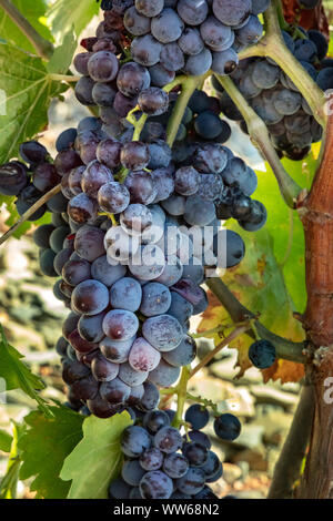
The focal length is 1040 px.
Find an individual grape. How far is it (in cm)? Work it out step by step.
Location: (162, 331)
Edges: (143, 324), (181, 339)
Apparent span = sqrt((181 - 143)^2 + (339 - 324)^2) = 41 px
Actual span ≈ 1.5 cm
Distance = focal length * actual span / apparent span = 1040 * 1.5 / 41 = 38.0 cm
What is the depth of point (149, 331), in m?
0.388
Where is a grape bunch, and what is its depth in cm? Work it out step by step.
Location: (171, 457)
Edges: (109, 487), (240, 426)
Apparent span = sqrt((240 - 109)^2 + (487 - 426)^2) = 145 px
Actual span ≈ 6.4 cm
Distance = focal length * actual span / apparent span = 1040 * 6.4 / 145 = 45.9 cm
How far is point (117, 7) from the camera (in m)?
0.400
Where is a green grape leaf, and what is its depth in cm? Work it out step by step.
Location: (49, 449)
Edges: (39, 497), (58, 407)
Apparent span = sqrt((58 - 39)^2 + (497 - 407)^2) = 92 px
Actual span ≈ 4.4 cm
Distance = focal length * actual span / apparent span = 1040 * 4.4 / 92 = 49.7 cm
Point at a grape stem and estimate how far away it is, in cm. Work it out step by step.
Location: (262, 142)
Edges: (218, 74), (294, 206)
Apparent span = sqrt((294 - 218)^2 + (206 - 74)^2) = 152 px
Actual span ≈ 6.4 cm
Distance = focal length * actual span / apparent span = 1040 * 6.4 / 152 = 43.8 cm
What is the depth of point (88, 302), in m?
0.388
